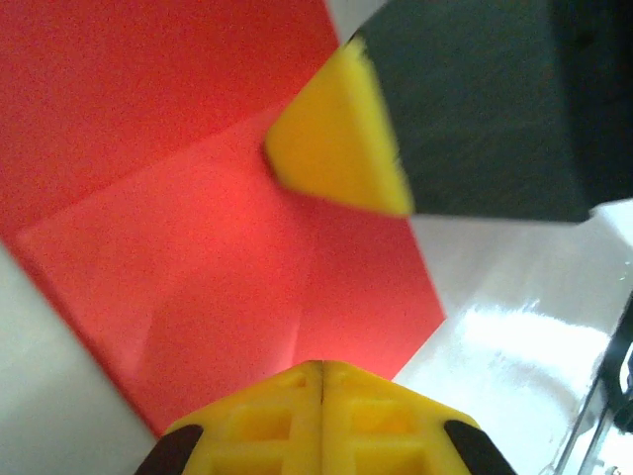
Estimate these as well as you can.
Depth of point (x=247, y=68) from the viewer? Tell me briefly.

The estimated depth of point (x=247, y=68) from the camera is 0.099 m.

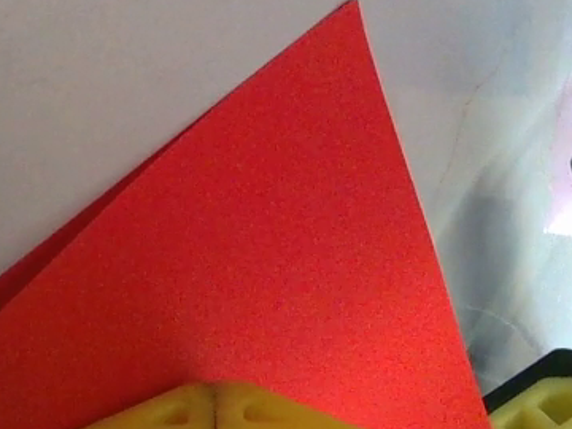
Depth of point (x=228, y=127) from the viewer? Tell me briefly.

The estimated depth of point (x=228, y=127) from the camera is 0.089 m.

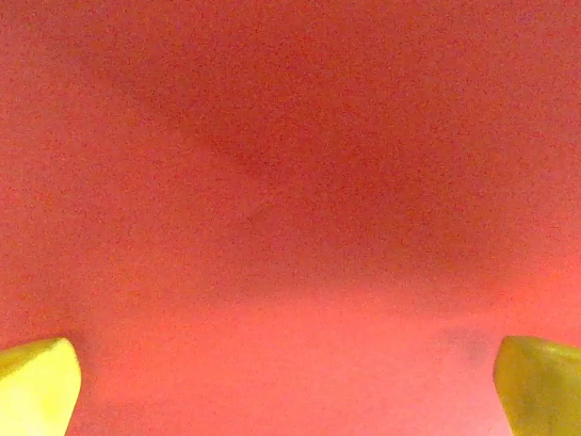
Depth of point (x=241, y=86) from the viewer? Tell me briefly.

The estimated depth of point (x=241, y=86) from the camera is 0.080 m.

